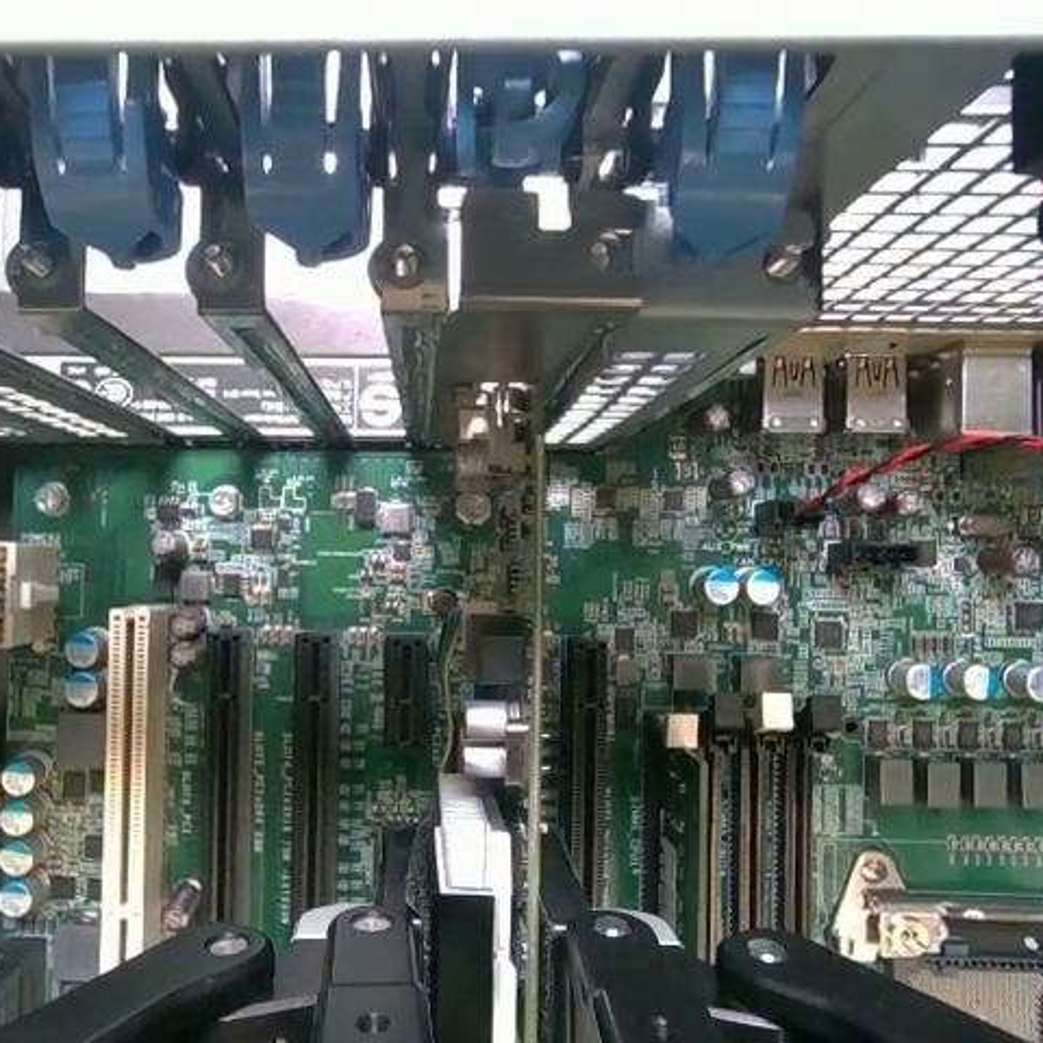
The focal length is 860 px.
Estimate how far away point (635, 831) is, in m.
0.198
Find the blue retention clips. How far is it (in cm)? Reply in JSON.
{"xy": [300, 140], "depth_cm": 7.9}
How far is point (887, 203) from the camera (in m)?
0.110
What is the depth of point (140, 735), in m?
0.191
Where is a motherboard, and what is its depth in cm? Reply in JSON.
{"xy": [342, 629], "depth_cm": 20.2}
